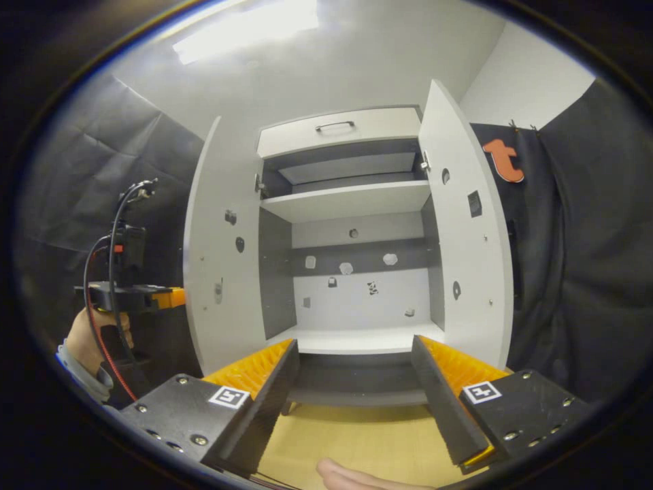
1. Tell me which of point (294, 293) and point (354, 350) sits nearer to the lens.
point (354, 350)
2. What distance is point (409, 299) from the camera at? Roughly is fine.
approximately 80 cm
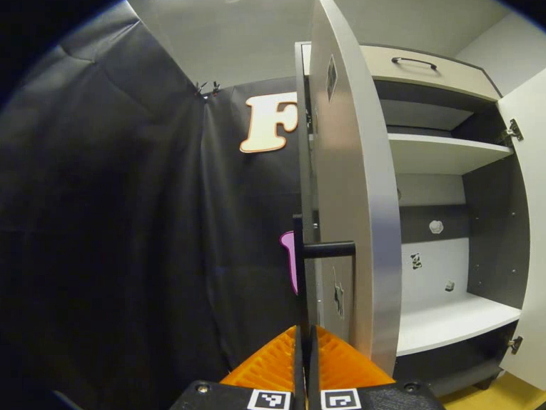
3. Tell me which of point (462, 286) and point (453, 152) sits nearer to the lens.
point (453, 152)
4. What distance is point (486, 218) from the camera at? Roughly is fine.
approximately 13 cm
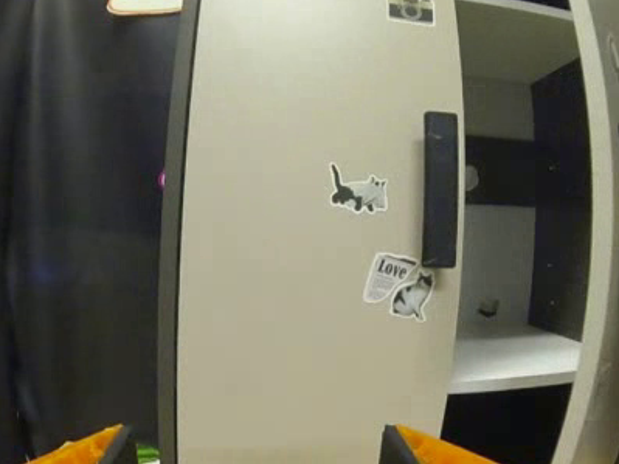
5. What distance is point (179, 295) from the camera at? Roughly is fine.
approximately 40 cm
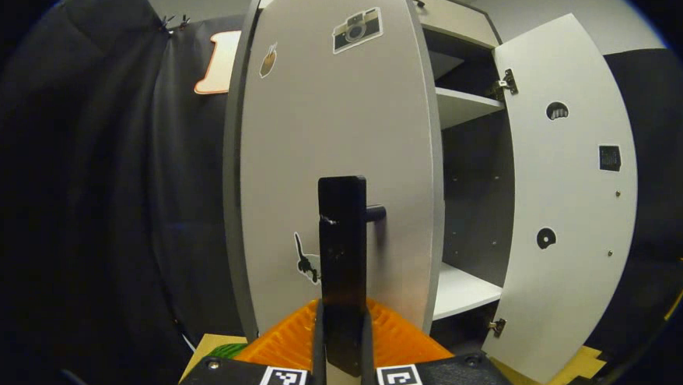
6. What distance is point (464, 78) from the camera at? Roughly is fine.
approximately 16 cm
